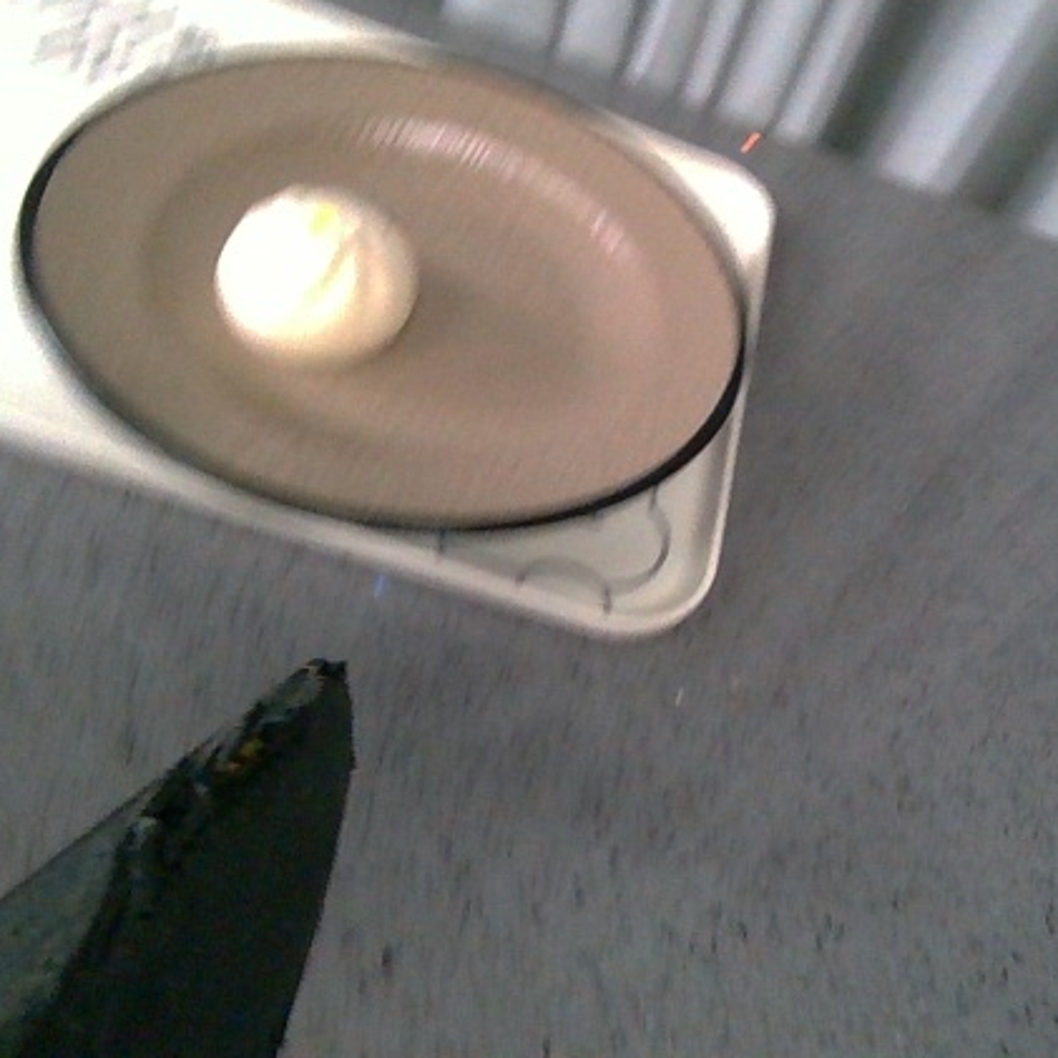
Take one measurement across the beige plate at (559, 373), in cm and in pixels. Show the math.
Real span ~ 21.8 cm
Opposite edges: (23, 256), (743, 326)
Span in pixels = sqrt((743 - 23)**2 + (326 - 256)**2) = 723 px
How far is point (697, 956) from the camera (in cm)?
25.7
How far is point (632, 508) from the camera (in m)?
0.343
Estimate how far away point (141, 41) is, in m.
0.433
